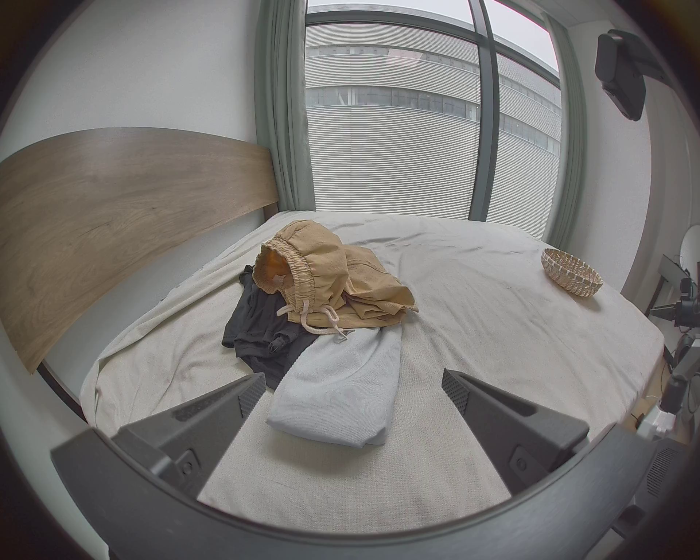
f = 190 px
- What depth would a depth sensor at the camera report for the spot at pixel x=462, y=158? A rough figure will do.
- 1.2 meters
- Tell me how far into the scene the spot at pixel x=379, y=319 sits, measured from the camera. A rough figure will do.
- 0.3 meters
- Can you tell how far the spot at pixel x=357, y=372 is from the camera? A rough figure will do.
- 0.2 meters
